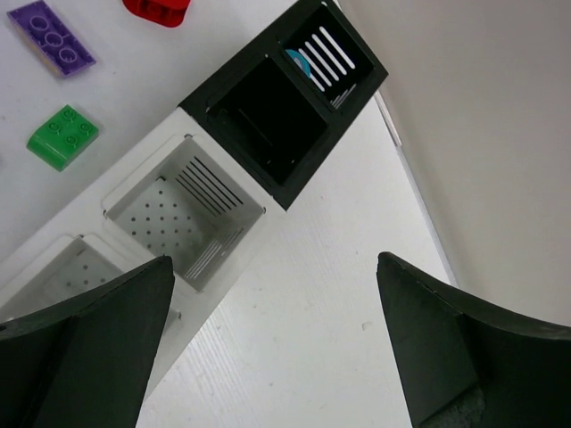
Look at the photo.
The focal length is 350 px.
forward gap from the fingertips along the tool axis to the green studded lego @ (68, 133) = 6.5 inches
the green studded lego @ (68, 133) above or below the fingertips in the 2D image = Above
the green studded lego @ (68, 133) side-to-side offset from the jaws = Left by 7.1 inches
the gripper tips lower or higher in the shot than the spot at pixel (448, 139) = Lower
